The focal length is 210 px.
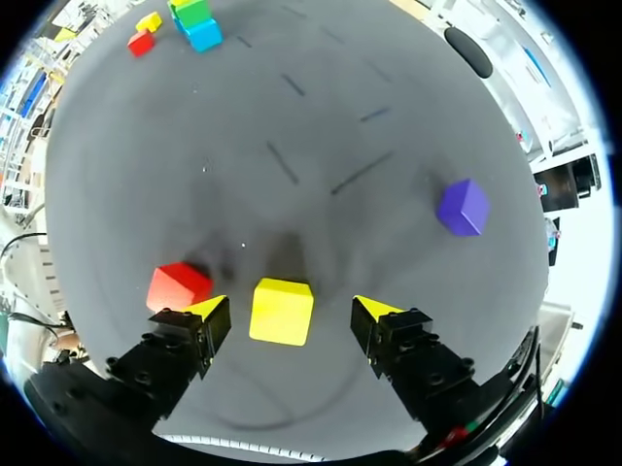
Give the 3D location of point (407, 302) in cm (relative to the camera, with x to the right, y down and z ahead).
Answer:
(8.0, 5.6, 12.9)

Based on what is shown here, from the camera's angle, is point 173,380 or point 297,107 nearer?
point 173,380

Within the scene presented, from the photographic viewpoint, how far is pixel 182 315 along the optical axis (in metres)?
0.070

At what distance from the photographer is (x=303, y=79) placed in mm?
138

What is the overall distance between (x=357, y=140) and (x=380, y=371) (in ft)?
0.462

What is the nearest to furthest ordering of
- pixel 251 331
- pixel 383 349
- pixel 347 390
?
pixel 383 349
pixel 251 331
pixel 347 390

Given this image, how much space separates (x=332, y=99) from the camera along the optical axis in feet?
0.449

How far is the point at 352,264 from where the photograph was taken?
0.425 feet

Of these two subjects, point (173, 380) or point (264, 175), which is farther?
point (264, 175)

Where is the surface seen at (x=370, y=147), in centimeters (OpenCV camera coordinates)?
(5.2, -5.8, 13.5)

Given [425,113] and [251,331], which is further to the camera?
[425,113]

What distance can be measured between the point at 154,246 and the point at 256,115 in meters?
0.126

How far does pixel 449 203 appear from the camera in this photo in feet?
0.403

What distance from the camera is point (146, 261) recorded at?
12.7cm

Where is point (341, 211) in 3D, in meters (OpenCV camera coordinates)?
(0.028, -0.010, 0.132)

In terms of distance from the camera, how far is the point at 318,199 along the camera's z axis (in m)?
0.132

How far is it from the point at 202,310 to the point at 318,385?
11.2cm

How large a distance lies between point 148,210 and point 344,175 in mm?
150

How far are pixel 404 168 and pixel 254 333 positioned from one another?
0.486ft

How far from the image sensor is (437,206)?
0.133m

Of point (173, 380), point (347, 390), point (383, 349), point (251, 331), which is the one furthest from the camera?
point (347, 390)

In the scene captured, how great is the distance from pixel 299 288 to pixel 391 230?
73 mm

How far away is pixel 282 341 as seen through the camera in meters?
0.097
